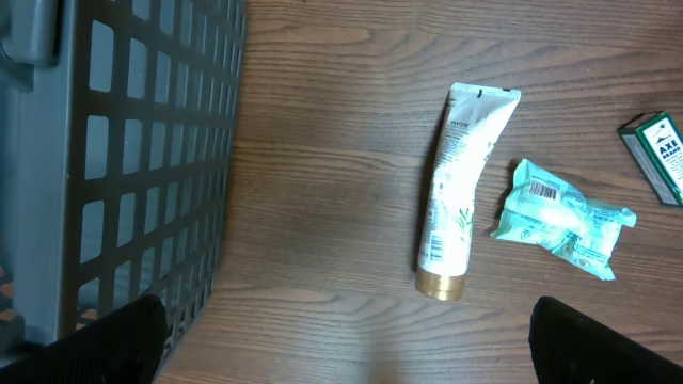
what move, relative to the hand itself, reaches the white tube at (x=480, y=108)
12.4 centimeters right / 0.4 centimeters up / 24.0 centimeters forward.
Quick check: fingertips to the teal packet, along the approach axis, how far?
20.6 centimeters.
With 6.2 centimeters more along my pointing direction, would I still be short of the grey basket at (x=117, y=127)?
Yep.
Please estimate how far the small green-bordered cardboard box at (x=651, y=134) lies ahead of the gripper tips along its pointing axis.
24.1 centimeters.
Which way should I jog the tool to line it up with the teal packet, left or right?
Right.
I'm trying to aim at the grey basket — tell me the sideways and up/down shift.
10.0 centimeters left / 3.1 centimeters up.
Based on this wrist cam shot, is the small green-bordered cardboard box left of where the TCP is now?
Nope.
